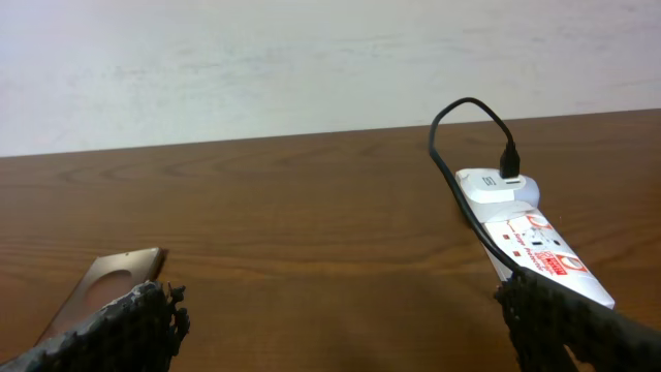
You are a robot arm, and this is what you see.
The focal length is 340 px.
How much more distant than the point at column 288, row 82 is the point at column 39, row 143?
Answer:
90mm
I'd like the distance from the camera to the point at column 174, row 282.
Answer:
333mm
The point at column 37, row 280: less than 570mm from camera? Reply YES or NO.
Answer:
YES
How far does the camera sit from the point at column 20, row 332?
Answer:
301mm
